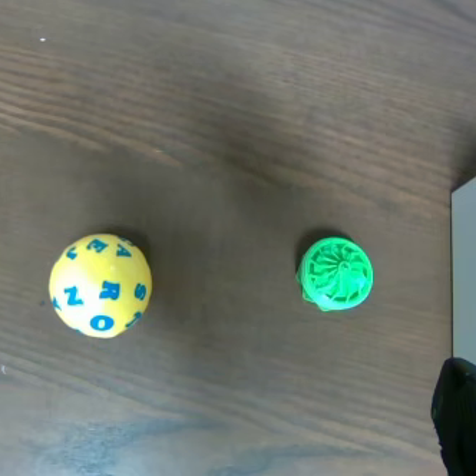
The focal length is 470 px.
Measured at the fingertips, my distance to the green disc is 24.9 centimeters.
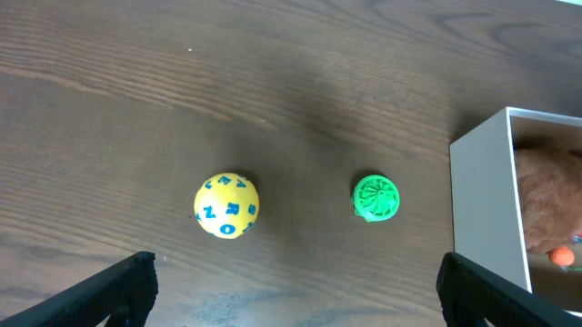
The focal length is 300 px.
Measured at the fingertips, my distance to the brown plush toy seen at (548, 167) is 33.4 centimeters.
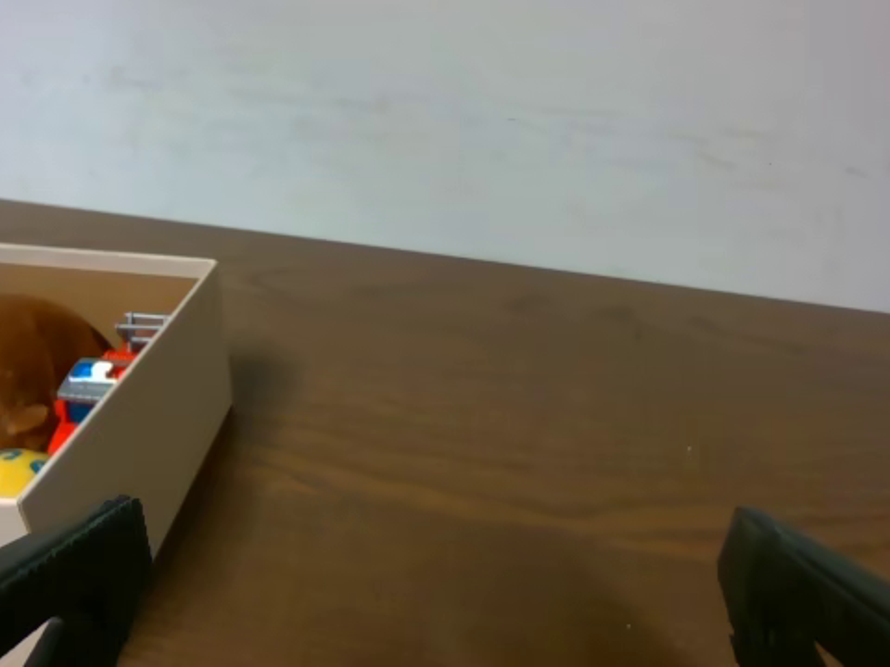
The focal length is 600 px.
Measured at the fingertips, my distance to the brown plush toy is 28.1 centimeters.
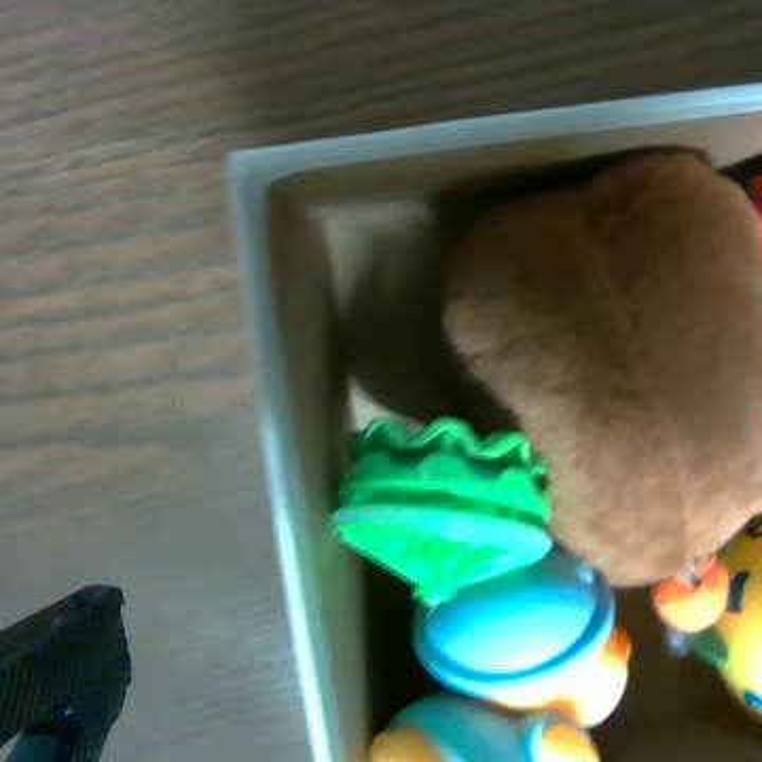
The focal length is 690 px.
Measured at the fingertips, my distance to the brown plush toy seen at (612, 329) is 7.5 centimeters.
